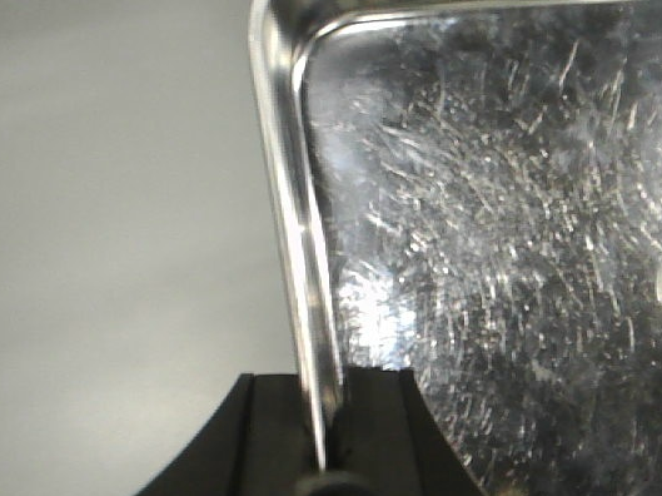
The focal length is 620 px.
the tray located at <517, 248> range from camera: 16.6 cm.
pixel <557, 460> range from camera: 16.2 cm.
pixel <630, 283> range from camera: 16.9 cm.
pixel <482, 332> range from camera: 16.3 cm.
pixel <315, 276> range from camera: 15.6 cm.
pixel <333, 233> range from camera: 16.0 cm.
